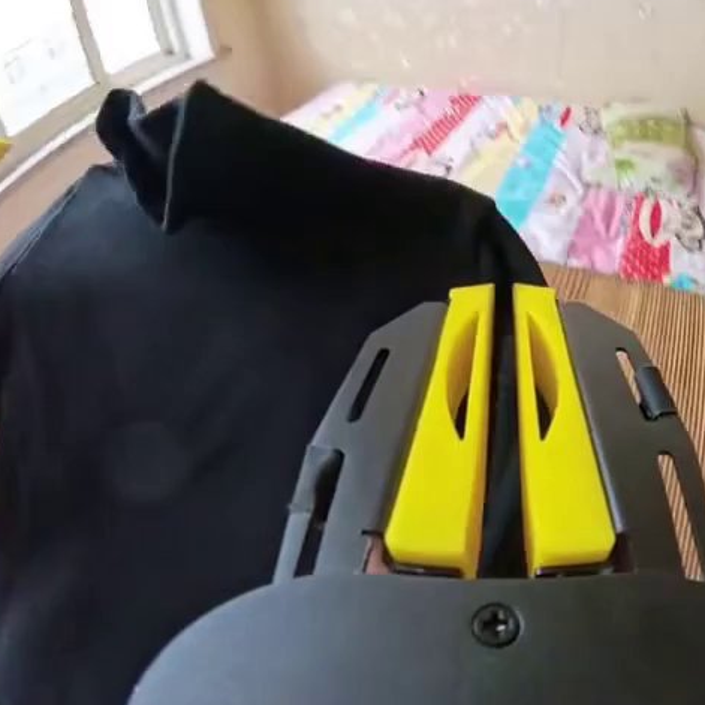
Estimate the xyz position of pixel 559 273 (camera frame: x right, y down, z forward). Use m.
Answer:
(0.485, -0.187, 0.903)

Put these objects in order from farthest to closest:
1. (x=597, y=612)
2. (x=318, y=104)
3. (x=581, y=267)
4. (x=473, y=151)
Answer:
(x=318, y=104) → (x=473, y=151) → (x=581, y=267) → (x=597, y=612)

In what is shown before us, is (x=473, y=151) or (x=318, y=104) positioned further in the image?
(x=318, y=104)

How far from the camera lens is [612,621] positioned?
0.136ft

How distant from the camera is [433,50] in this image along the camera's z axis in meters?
1.582

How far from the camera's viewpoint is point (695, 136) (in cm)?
107.7

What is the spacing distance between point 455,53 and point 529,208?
102.5 centimetres

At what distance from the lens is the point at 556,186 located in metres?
1.113

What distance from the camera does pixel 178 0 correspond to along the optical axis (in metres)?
1.743

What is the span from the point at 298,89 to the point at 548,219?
1.823m

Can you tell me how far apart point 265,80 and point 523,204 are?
1.860m

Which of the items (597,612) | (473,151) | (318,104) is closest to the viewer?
(597,612)

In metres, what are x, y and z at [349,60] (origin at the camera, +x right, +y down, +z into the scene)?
(-0.112, -1.455, 1.863)

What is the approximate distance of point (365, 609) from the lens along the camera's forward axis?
0.053 metres

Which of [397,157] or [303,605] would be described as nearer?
[303,605]

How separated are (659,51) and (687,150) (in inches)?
17.95

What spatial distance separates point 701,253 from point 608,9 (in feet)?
3.487

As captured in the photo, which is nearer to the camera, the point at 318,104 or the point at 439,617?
the point at 439,617

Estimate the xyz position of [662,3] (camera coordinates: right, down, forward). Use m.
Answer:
(1.003, -1.266, 0.874)

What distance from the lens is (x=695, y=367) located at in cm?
64.9

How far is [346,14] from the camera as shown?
5.485ft

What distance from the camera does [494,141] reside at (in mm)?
1329

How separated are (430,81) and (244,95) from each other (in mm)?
1040
